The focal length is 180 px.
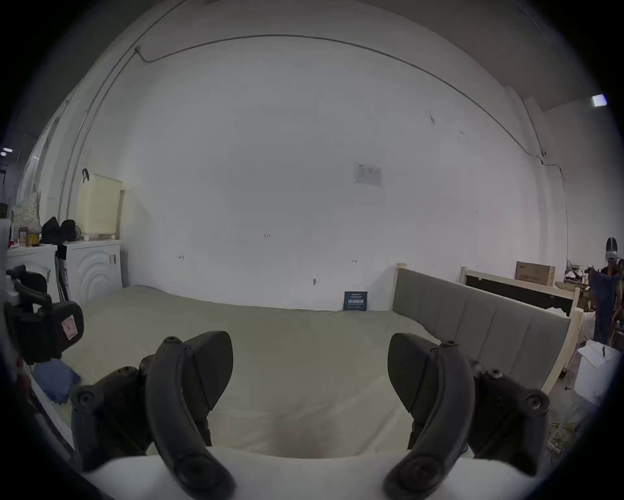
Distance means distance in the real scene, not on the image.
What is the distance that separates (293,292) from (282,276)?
0.131 meters

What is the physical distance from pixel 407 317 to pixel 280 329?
751mm

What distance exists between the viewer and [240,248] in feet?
3.828

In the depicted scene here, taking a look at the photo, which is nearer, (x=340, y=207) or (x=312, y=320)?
(x=312, y=320)

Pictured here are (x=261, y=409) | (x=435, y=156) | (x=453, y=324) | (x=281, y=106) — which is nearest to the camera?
(x=261, y=409)

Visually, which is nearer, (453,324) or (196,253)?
(453,324)

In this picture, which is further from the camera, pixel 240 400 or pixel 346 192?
pixel 346 192

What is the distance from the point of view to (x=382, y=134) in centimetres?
122.4

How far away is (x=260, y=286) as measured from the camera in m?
1.194

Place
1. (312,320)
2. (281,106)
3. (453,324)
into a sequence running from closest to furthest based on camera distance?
1. (453,324)
2. (312,320)
3. (281,106)

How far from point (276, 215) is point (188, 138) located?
0.984m

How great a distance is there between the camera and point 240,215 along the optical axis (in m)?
1.154

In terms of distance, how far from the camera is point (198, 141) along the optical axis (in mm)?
1075

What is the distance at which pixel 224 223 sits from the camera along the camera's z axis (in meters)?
1.145

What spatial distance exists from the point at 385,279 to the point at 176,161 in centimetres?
183.6

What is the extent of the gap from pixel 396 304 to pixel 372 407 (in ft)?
2.872

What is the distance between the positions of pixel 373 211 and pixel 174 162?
1.573m

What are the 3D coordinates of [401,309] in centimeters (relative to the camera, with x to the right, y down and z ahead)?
(58.1, 38.2, 107.4)

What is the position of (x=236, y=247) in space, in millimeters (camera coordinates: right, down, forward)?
(-501, -17, 1163)

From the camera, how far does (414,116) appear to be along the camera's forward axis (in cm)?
124.2

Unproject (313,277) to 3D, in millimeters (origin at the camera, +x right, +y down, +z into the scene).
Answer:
(11, 179, 1234)

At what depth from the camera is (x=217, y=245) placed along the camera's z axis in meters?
1.147

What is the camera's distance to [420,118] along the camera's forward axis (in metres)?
1.250
